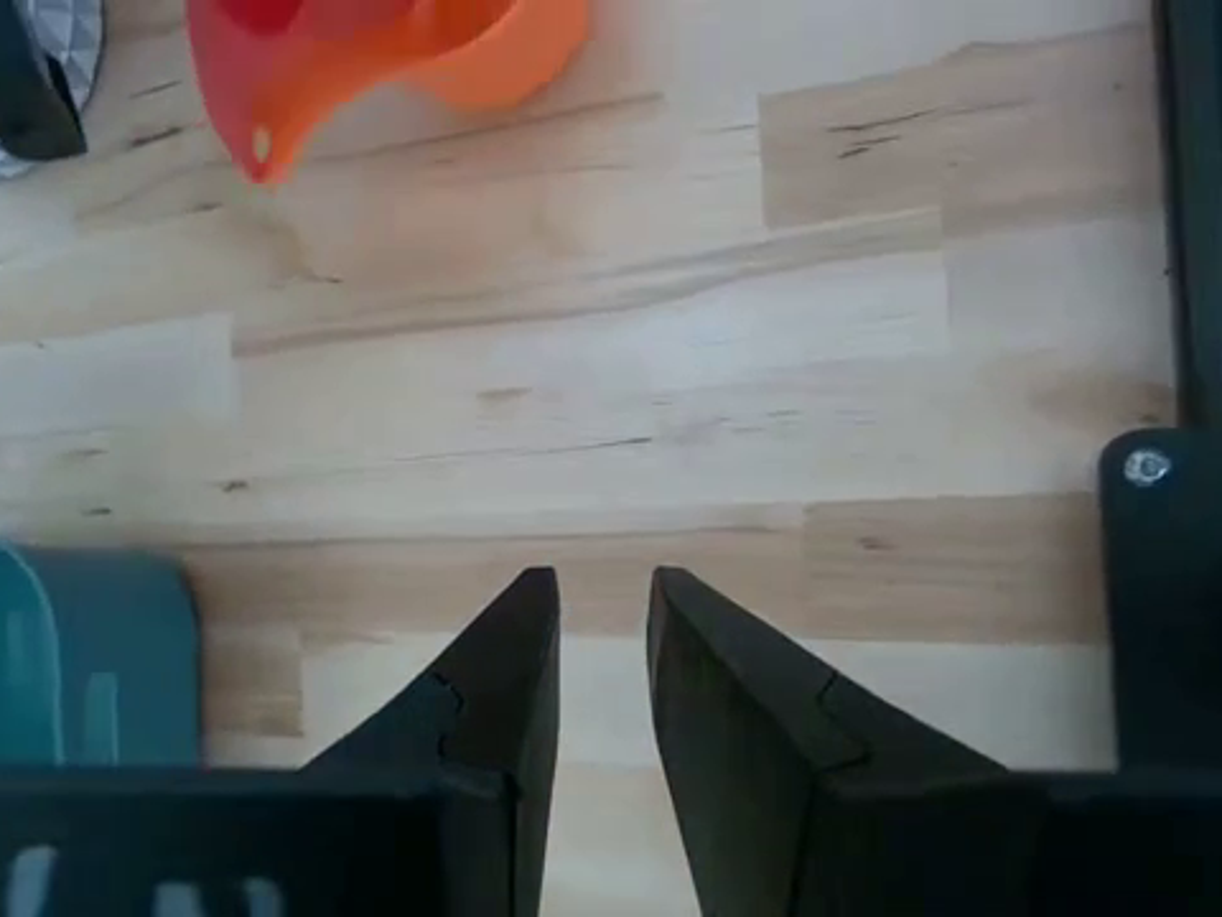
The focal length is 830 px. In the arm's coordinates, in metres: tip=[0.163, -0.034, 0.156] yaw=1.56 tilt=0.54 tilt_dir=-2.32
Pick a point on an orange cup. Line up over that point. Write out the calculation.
Orange cup: at (474, 49)
Spot straight below the gripper: (778, 518)
Error right in the picture ≈ -0.085 m
Error up in the picture ≈ 0.146 m
Picture right, in the arm's axes = (cos(yaw), sin(yaw)) = (cos(1.56), sin(1.56)) = (0.011, 1.000)
Picture up, in the arm's axes = (-sin(yaw), cos(yaw)) = (-1.000, 0.011)
Move = error right * picture right + error up * picture up = -0.085 * (0.011, 1.000) + 0.146 * (-1.000, 0.011) = (-0.147, -0.083) m
Goal = tip + move = (0.163, -0.034) + (-0.147, -0.083) = (0.016, -0.117) m
Distance to move = sqrt((-0.147)^2 + (-0.083)^2) = 0.169 m
Already lined up (within 0.02 m)? 0.169 >= 0.02, so no
